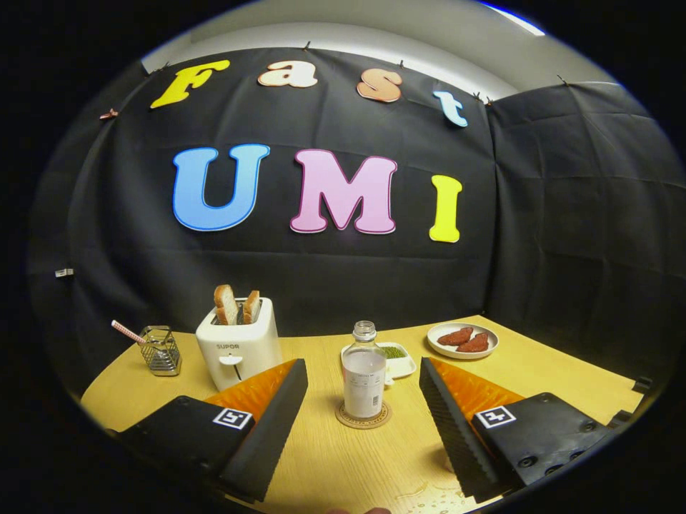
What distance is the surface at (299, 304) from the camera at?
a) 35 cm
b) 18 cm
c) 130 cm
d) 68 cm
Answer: d
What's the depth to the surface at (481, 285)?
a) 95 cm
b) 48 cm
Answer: a
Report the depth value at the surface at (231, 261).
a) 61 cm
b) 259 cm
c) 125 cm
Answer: a
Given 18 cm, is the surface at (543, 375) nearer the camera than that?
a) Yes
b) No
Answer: b
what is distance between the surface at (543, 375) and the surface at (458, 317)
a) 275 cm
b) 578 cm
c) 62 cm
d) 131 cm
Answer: c
